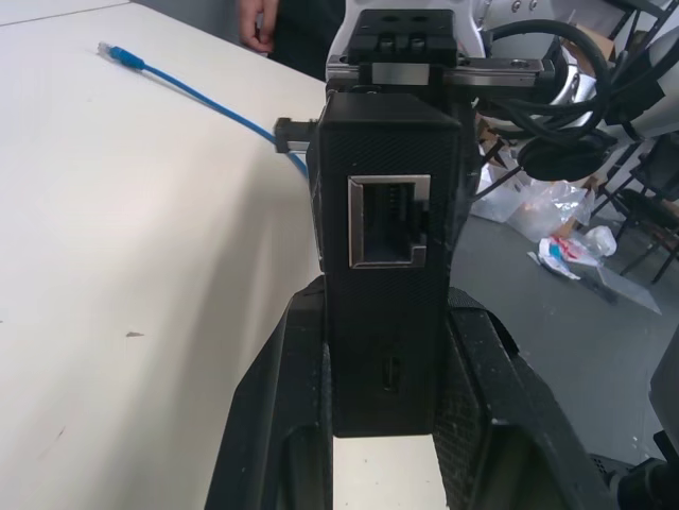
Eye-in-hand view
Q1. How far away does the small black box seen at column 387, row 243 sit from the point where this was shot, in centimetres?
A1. 7.1

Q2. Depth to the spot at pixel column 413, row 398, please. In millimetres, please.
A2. 77

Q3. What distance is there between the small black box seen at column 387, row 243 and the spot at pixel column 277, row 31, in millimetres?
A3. 917

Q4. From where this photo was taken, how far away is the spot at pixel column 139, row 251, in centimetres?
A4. 20.7

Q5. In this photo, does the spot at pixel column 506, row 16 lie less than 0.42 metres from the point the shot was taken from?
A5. yes

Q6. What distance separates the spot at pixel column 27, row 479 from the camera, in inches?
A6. 4.9

